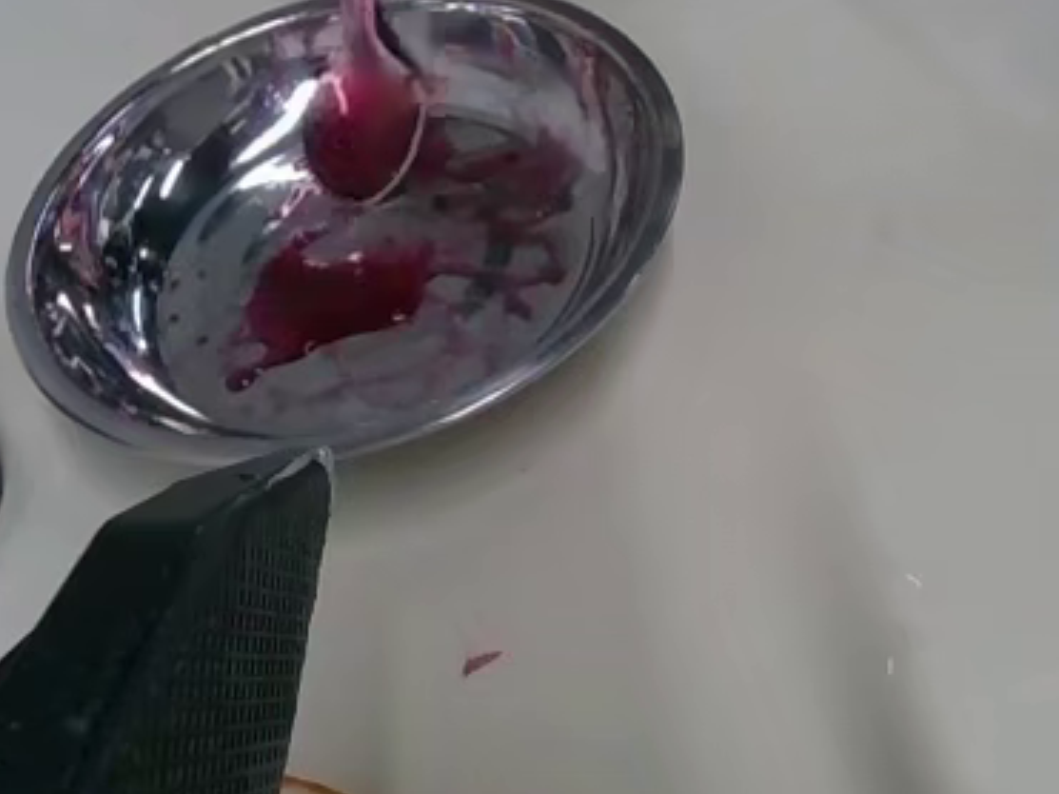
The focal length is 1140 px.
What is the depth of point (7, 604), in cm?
20.7
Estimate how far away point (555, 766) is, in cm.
17.4
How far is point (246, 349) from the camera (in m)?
0.235
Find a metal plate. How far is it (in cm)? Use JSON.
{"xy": [155, 221], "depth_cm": 25.1}
